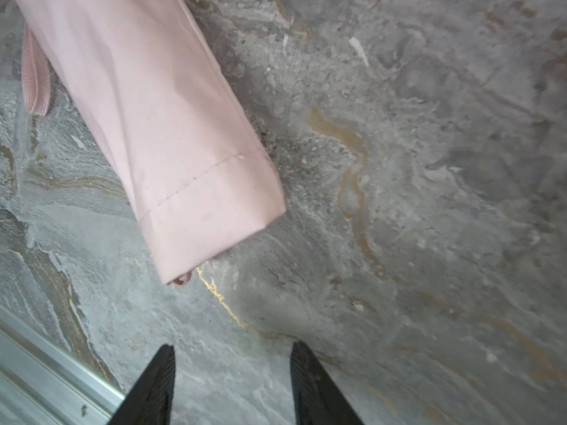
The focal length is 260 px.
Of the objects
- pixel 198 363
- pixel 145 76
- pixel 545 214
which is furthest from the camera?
pixel 198 363

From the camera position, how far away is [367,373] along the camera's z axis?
128mm

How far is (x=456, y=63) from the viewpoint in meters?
0.117

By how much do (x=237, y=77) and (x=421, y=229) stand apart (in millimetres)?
105

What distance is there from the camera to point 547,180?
0.116 metres

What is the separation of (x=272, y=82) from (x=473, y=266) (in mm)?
112

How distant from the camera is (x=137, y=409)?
6.0cm

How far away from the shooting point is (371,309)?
12.6 centimetres

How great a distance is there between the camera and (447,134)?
0.390 feet

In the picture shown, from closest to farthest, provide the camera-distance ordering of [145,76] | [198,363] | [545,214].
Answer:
[145,76] → [545,214] → [198,363]

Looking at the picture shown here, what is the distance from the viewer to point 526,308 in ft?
0.391

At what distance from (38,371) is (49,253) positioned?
8.0 centimetres

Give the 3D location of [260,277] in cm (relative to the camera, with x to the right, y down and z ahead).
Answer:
(-1.3, 3.0, 13.1)

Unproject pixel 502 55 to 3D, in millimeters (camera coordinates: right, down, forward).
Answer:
(80, -55, 115)

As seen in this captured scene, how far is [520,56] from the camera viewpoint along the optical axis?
0.377 feet

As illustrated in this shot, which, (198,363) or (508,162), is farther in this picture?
(198,363)

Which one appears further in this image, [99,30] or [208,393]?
[208,393]

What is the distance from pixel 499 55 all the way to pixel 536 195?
5.1 centimetres

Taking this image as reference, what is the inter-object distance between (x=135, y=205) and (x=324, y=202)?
0.082 m

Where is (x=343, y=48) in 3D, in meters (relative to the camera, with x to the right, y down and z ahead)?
(0.025, -0.067, 0.122)

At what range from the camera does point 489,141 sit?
11.7cm

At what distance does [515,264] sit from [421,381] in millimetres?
57

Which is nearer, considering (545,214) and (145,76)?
(145,76)
